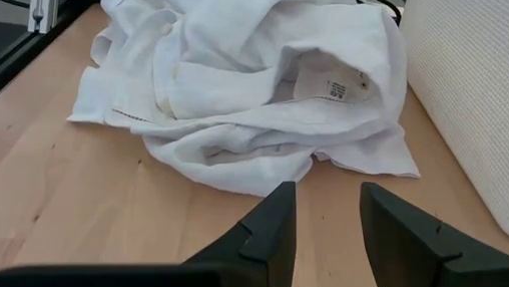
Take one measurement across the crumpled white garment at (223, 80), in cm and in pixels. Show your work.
Real size ≈ 29.8 cm
Opposite edges: (81, 80), (406, 80)
Size in pixels = 406 − 81 = 325 px
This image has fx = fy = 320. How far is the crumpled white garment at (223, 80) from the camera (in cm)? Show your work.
Distance = focal length × real size / size in pixels = 320 × 29.8 / 325 = 29.3 cm
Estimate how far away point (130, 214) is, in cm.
22.9
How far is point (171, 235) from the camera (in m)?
0.22
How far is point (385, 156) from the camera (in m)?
0.32
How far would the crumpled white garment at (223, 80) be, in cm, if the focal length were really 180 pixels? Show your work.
Distance = focal length × real size / size in pixels = 180 × 29.8 / 325 = 16.5 cm
